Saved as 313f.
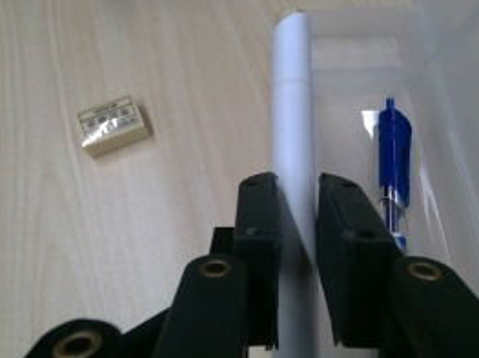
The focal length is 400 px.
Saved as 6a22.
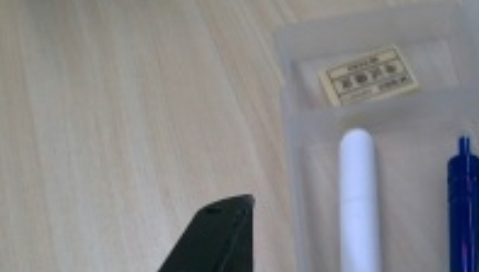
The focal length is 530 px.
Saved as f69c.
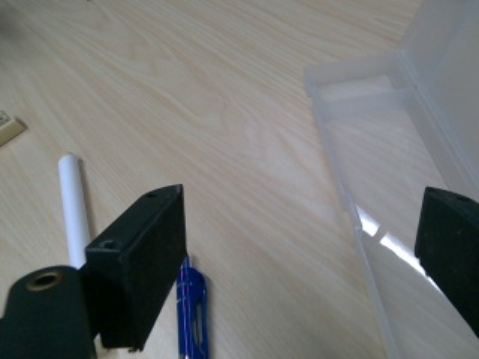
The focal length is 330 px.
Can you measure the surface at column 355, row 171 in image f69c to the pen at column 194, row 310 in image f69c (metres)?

0.131 m.

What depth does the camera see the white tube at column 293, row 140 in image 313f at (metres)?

0.103 m.

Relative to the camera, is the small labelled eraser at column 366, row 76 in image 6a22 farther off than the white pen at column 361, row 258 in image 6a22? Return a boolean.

True

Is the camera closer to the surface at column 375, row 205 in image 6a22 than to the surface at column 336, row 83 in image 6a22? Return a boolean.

True

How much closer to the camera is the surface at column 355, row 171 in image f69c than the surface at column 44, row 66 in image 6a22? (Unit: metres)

0.041 m.

